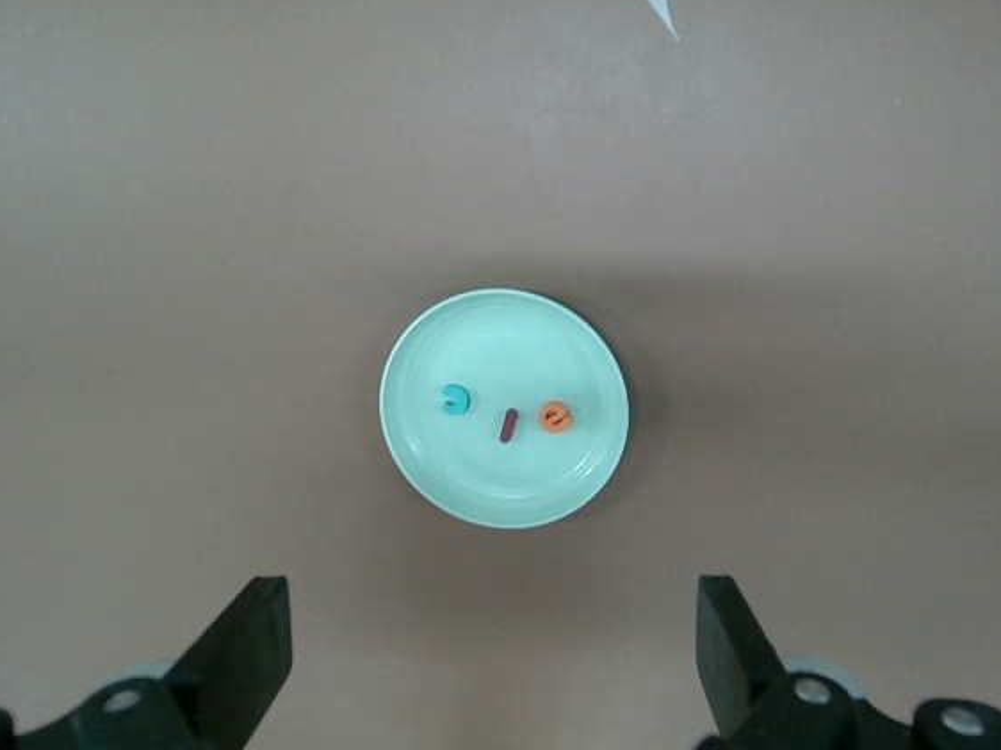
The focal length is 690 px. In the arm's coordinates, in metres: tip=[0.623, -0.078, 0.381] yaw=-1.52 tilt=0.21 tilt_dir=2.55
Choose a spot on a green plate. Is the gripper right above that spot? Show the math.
Green plate: at (520, 353)
Spot straight below the gripper: (589, 283)
Offset right in the image ≈ -0.054 m
Offset up in the image ≈ -0.055 m
Image right, in the arm's axes = (cos(yaw), sin(yaw)) = (cos(-1.52), sin(-1.52)) = (0.051, -0.999)
Image up, in the arm's axes = (-sin(yaw), cos(yaw)) = (0.999, 0.051)
Move = offset right × image right + offset up × image up = -0.054 × (0.051, -0.999) + (-0.055) × (0.999, 0.051) = (-0.058, 0.051) m
New position = tip + move = (0.623, -0.078) + (-0.058, 0.051) = (0.565, -0.027) m
Length of the move = √((-0.058)² + 0.051²) = 0.077 m
Lined up (within 0.02 m)? 0.077 ≥ 0.02, so no
